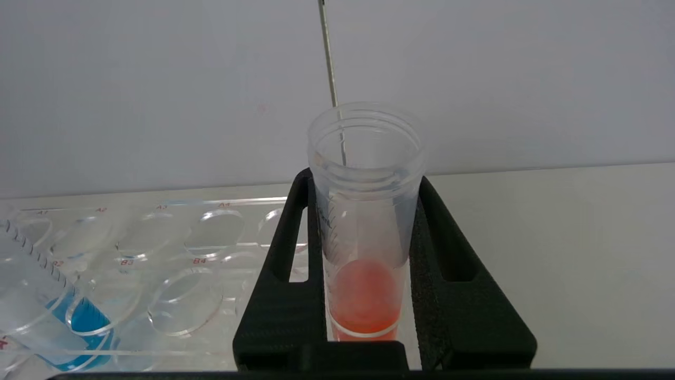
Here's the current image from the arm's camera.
Camera distance of pixel (x=74, y=87), in inches? Answer in JSON.
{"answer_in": 10.4}
What is the distance between the camera and pixel (x=84, y=304), in inches? Answer in JSON.
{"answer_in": 6.9}
Give the depth of pixel (x=308, y=101) relative to the camera. Use inches. Answer in JSON.
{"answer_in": 10.2}
Tell me the distance between the camera and pixel (x=239, y=306). Use inches. Answer in JSON.
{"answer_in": 8.5}
From the camera, how far is pixel (x=37, y=18), in inches? Answer in JSON.
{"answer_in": 9.2}
what depth is pixel (x=635, y=290) at
Use inches. Answer in JSON.
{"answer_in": 8.0}
I'd like the distance from the camera to pixel (x=547, y=58). Use inches. Answer in JSON.
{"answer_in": 9.1}
